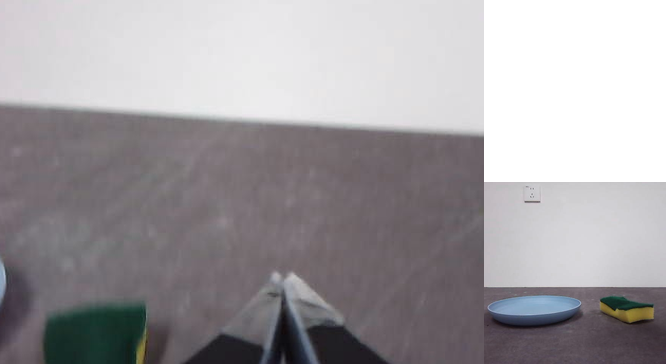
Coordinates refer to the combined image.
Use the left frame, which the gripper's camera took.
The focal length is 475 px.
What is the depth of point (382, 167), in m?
0.659
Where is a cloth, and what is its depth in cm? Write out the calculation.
Location: (97, 342)
Edge pixels: (44, 341), (146, 341)
Size in the image = 146 − 44 = 102 px
Real size ≈ 6.7 cm
Distance from the camera = focal length × real size / size in the image = 475 × 6.7 / 102 = 31.2 cm
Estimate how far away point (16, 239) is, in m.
0.489
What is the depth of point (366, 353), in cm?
9.0
